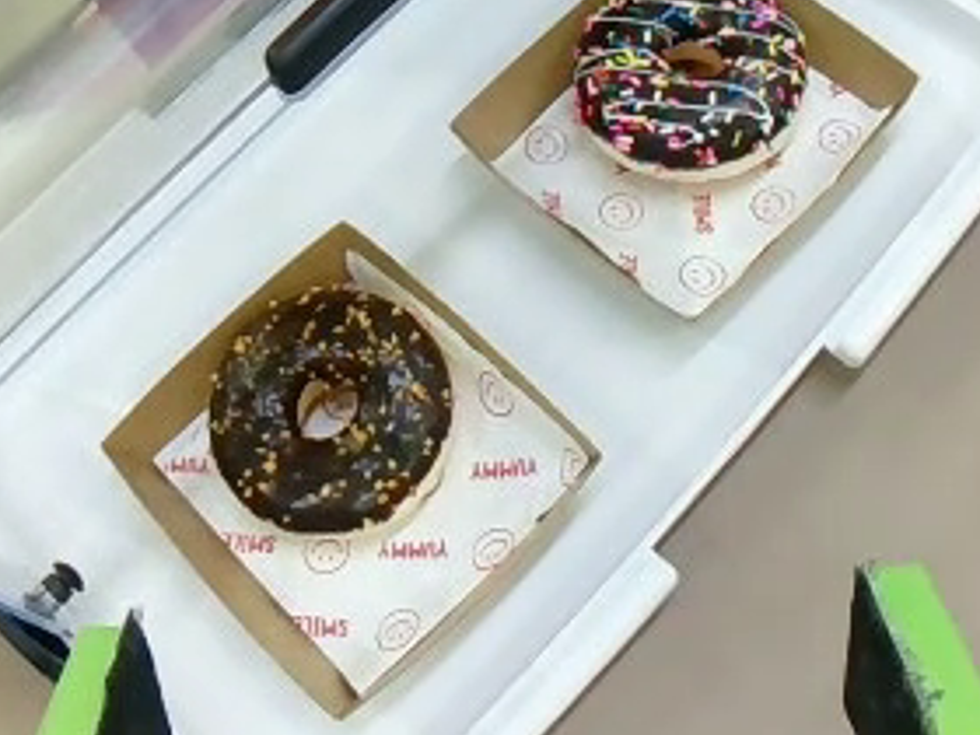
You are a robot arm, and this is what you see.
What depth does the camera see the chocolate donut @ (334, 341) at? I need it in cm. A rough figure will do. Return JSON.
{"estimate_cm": 47}
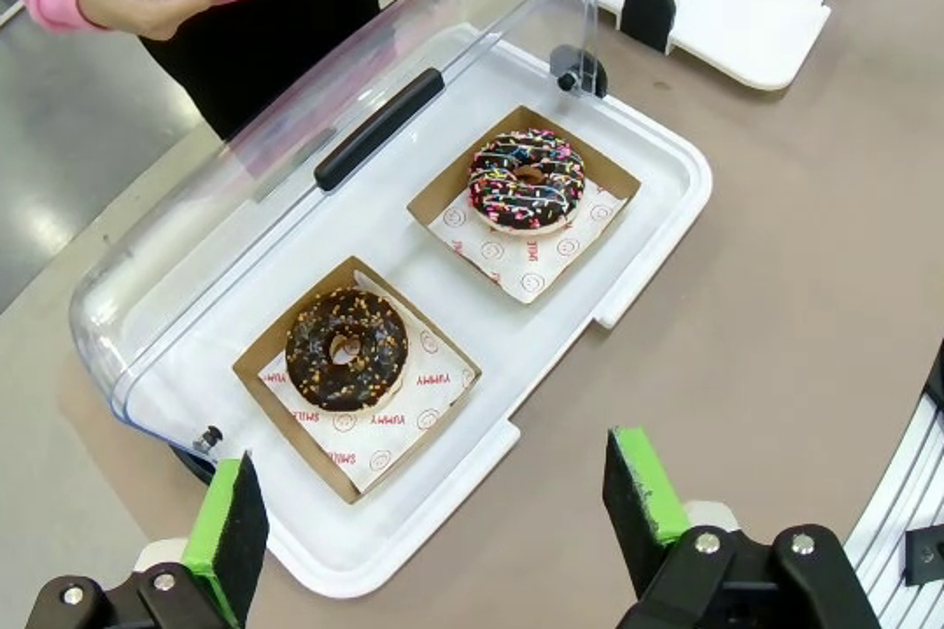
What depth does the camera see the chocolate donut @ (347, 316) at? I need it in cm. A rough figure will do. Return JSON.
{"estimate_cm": 47}
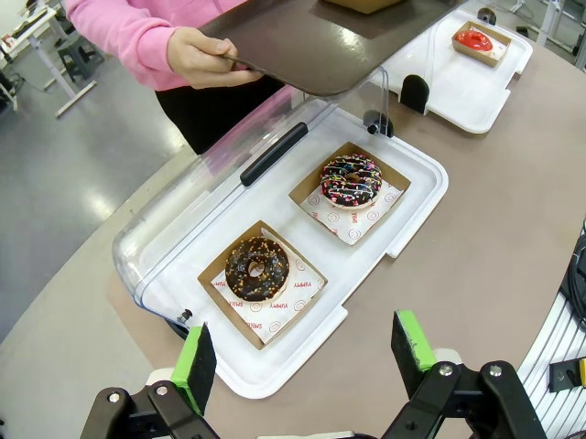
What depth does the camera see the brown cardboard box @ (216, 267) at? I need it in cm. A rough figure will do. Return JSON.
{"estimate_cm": 48}
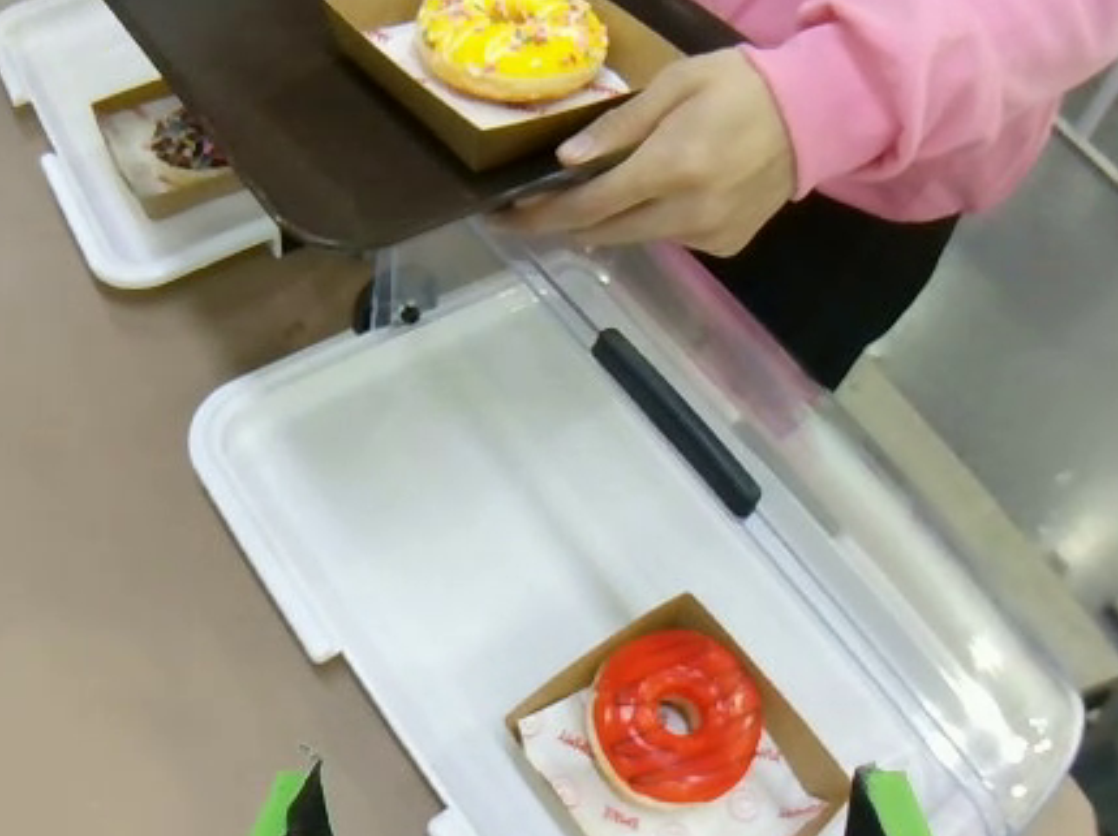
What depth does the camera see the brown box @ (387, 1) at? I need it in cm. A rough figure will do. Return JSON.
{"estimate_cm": 41}
